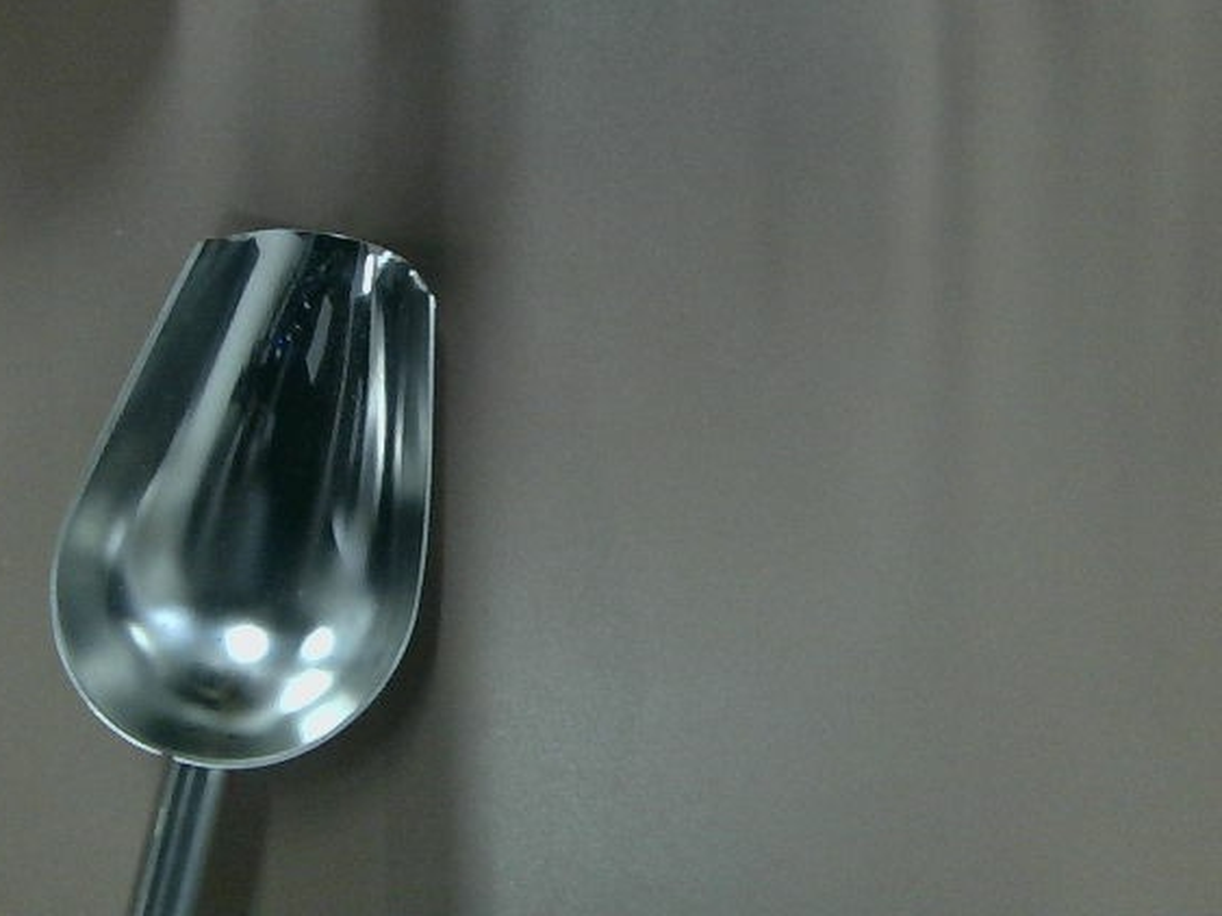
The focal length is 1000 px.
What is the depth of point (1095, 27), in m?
0.29
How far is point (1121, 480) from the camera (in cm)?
29.7
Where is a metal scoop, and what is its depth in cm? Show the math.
Location: (244, 569)
Edge pixels: (60, 546), (420, 606)
Span in the image = sqrt((420 - 60)^2 + (606 - 546)^2) = 365 px
True span: about 9.8 cm
Distance = focal length * true span / span in the image = 1000 * 9.8 / 365 = 26.8 cm
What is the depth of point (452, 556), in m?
0.30
